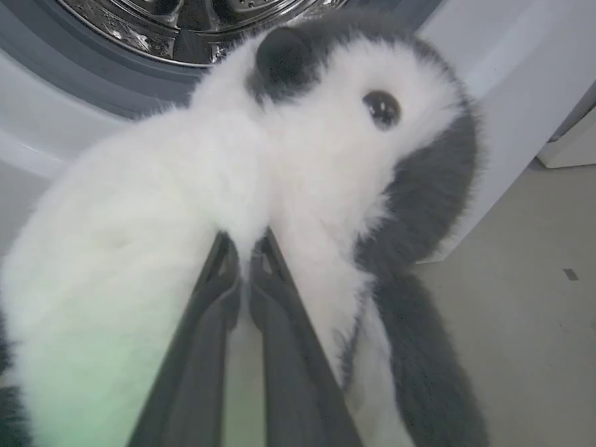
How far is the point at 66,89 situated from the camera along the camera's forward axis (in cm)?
22.5

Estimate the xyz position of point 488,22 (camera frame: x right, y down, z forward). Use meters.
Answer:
(0.140, -0.149, 0.252)

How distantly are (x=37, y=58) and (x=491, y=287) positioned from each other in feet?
2.135

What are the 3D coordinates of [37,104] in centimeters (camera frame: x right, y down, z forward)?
(-20.5, -9.5, 22.9)

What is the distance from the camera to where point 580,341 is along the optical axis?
0.527 m

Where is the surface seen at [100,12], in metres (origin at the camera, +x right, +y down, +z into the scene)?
(-0.187, -0.202, 0.279)

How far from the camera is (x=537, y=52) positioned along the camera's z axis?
25.8 centimetres

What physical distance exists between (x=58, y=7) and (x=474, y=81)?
352 millimetres

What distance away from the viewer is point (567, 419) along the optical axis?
46.3 centimetres

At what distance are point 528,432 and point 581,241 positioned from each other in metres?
0.359

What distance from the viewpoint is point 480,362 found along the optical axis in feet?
1.641

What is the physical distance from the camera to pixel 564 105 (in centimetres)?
31.1

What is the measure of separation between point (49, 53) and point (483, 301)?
629 mm

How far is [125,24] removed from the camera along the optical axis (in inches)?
11.67

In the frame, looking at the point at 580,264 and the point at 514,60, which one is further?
the point at 580,264

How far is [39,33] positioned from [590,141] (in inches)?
33.29

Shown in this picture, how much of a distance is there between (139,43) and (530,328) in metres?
0.647

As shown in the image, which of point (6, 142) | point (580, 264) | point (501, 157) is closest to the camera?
point (6, 142)

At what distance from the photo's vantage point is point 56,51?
0.203 m

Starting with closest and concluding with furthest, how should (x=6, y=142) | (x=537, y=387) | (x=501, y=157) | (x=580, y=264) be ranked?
(x=6, y=142)
(x=501, y=157)
(x=537, y=387)
(x=580, y=264)

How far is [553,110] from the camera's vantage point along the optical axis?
1.029 ft

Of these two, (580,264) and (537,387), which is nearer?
(537,387)

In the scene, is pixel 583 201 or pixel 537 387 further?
pixel 583 201
